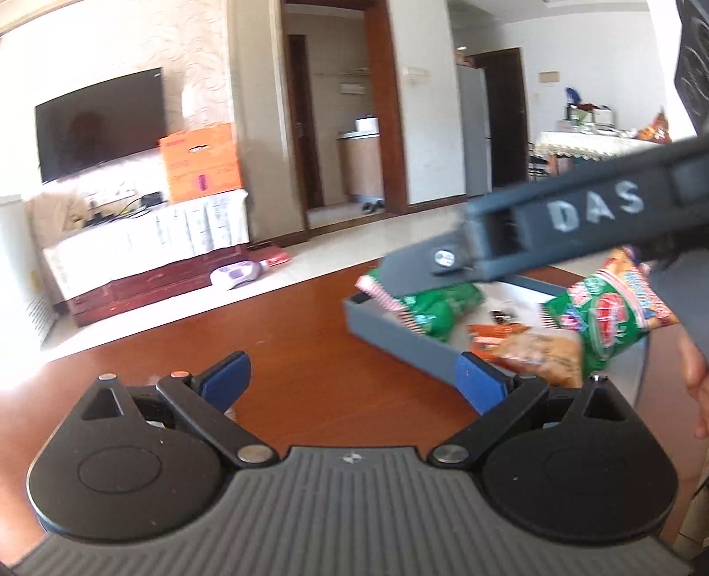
Operator: what depth is pixel 563,369 at
1: 0.7 feet 2: 0.4 feet
Robot: 1
Operator: Find the real distance, not the image one, between pixel 240,13 and pixel 617,356.
1: 19.1 feet 2: 8.8 feet
Robot: 2
Operator: Depth of pixel 539,65 from the viewer?
1: 2.8 feet 2: 5.7 feet 3: 23.1 feet 4: 11.4 feet
Robot: 4
Operator: Give me the depth of pixel 240,13.
1: 9.2 feet 2: 15.0 feet 3: 5.6 feet
Robot: 3
